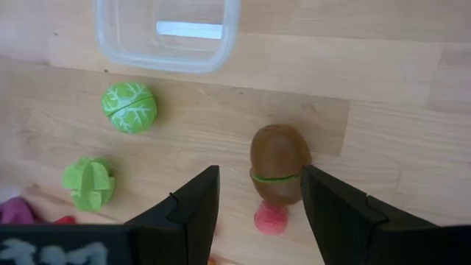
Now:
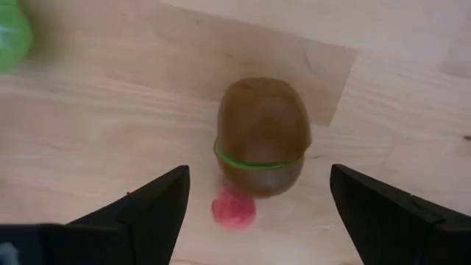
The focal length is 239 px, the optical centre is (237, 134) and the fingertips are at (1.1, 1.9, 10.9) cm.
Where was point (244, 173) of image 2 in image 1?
[265, 185]
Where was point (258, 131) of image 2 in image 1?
[271, 157]
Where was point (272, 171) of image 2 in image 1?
[283, 183]
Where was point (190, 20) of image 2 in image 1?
[237, 92]
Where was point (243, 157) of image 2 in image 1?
[264, 174]
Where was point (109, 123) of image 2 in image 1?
[192, 157]
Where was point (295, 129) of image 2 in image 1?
[295, 155]
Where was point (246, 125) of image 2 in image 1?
[264, 154]
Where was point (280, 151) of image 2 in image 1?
[286, 169]
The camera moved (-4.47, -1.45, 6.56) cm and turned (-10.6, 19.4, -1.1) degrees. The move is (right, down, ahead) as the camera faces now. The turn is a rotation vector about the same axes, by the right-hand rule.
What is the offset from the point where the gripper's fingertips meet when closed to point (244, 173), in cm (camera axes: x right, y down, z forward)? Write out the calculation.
Same point in image 1: (265, 185)
Lens distortion: small
Without the rotation = (265, 185) rotated by (10.6, -19.4, 1.1) degrees = (183, 140)
Disparity in x = 183 - 244 = -61 px
Pixels from centre = 183 - 237 = -54 px
Depth = (focal length * move right - pixels from centre * move ahead) / disparity = (239 * (-4.47) - (-54) * 6.56) / (-61) = (-1068.33 - (-354.24)) / (-61) = -714.09 / (-61) = 11.7 cm
Right of the camera = (x - centre x) * depth / focal length = (244 - 237) * 11.7 / 239 = 0.3 cm
Down from the camera = (y - centre y) * depth / focal length = (173 - 134) * 11.7 / 239 = 1.9 cm
From the fingertips = (right, down, depth) - fingertips = (0.3, 1.9, 11.7) - (1.1, 1.9, 10.9) = (-0.8, 0.0, 0.8) cm
Is that point where the fingertips would close? maybe
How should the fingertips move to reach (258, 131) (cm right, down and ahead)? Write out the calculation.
Same point in image 1: (271, 157)
Lens distortion: small
Without the rotation = (271, 157) rotated by (10.6, -19.4, 1.1) degrees = (189, 112)
Disparity in x = 189 - 258 = -69 px
Pixels from centre = 189 - 237 = -48 px
Depth = (focal length * move right - pixels from centre * move ahead) / disparity = (239 * (-4.47) - (-48) * 6.56) / (-69) = (-1068.33 - (-314.88)) / (-69) = -753.45 / (-69) = 10.9 cm
Right of the camera = (x - centre x) * depth / focal length = (258 - 237) * 10.9 / 239 = 1.0 cm
Down from the camera = (y - centre y) * depth / focal length = (131 - 134) * 10.9 / 239 = -0.1 cm
From the fingertips = (right, down, depth) - fingertips = (1.0, -0.1, 10.9) - (1.1, 1.9, 10.9) = (-0.1, -2.0, 0.0) cm
Is that point where the fingertips would close? no
